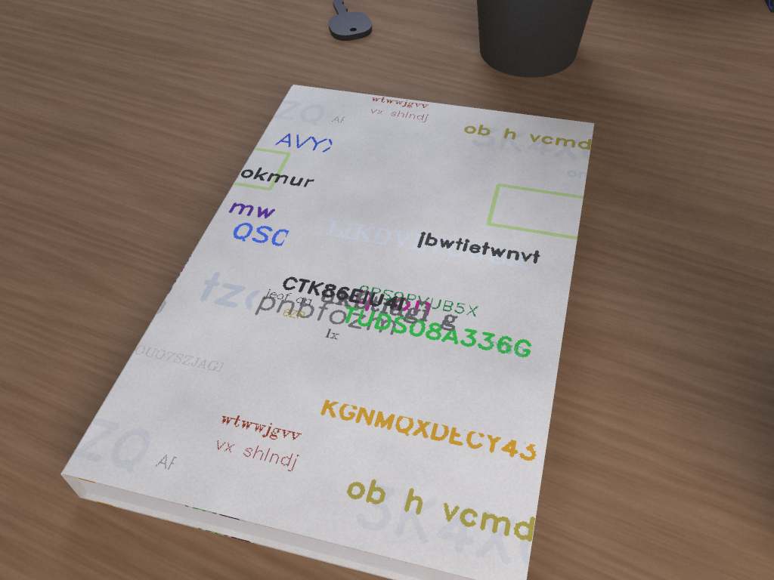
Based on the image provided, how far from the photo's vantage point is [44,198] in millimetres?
354

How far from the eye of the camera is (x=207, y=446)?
0.243 metres

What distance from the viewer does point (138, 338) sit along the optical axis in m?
0.297

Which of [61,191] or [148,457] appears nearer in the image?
[148,457]

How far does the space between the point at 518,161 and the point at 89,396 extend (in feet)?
0.665

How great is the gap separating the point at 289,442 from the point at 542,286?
112 mm

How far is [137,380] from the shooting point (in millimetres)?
261

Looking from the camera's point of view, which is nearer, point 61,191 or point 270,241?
point 270,241

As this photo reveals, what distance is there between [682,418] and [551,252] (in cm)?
7.8

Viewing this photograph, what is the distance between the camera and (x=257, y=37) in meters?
0.439

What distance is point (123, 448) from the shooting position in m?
0.244

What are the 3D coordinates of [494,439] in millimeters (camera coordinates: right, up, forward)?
(35, -49, 241)

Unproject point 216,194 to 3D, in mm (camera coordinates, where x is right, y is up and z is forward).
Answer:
(-81, 45, 351)

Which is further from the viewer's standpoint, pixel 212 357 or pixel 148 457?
pixel 212 357

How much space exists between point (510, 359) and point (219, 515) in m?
0.111

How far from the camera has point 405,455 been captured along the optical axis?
0.238 meters

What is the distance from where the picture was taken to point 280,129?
35.1 centimetres
